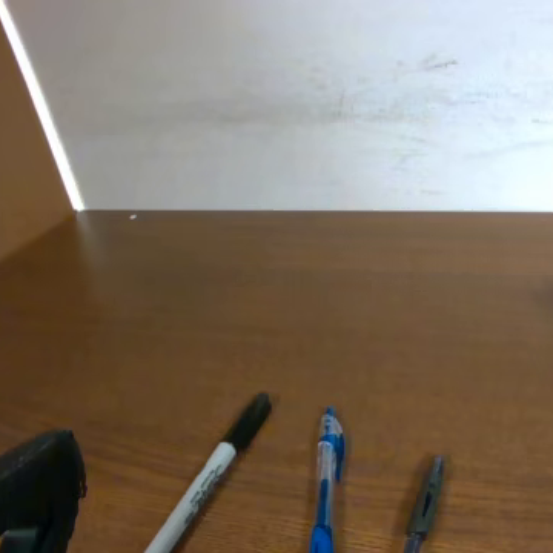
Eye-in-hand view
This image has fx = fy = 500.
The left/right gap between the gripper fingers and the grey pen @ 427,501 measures 5.2 centimetres right.
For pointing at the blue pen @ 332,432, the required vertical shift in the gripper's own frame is down.
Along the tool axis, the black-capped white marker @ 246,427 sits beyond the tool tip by 17.4 centimetres.
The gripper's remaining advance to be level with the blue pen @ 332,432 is 16.7 centimetres.
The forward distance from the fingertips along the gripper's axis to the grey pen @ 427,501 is 11.6 centimetres.
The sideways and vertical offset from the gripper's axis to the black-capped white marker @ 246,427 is 5.4 centimetres left and 15.5 centimetres down.
